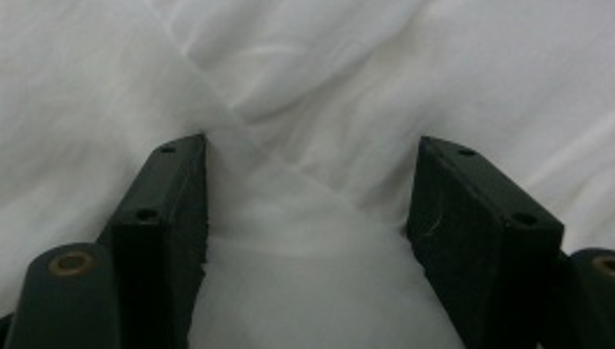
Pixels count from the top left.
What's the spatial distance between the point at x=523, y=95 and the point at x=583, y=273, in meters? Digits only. 0.059
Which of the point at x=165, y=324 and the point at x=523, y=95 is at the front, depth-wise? point at x=165, y=324
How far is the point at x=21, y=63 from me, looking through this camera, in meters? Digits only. 0.125
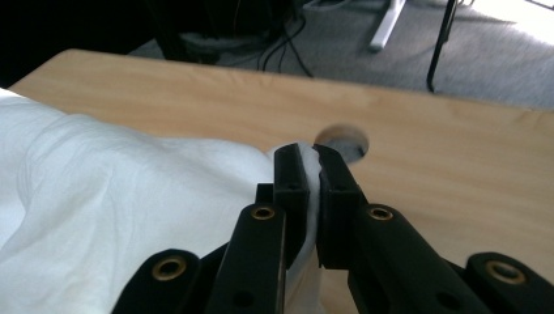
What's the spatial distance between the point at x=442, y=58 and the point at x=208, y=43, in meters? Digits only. 1.155
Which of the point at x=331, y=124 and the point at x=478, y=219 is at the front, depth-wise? point at x=478, y=219
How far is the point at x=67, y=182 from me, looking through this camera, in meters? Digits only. 0.189
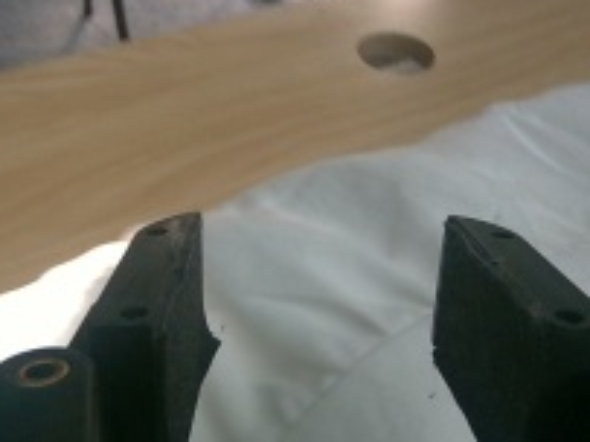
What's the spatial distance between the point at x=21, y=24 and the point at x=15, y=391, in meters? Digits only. 1.676
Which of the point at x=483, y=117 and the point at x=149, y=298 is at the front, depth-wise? point at x=149, y=298
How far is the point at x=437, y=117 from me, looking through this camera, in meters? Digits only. 0.368
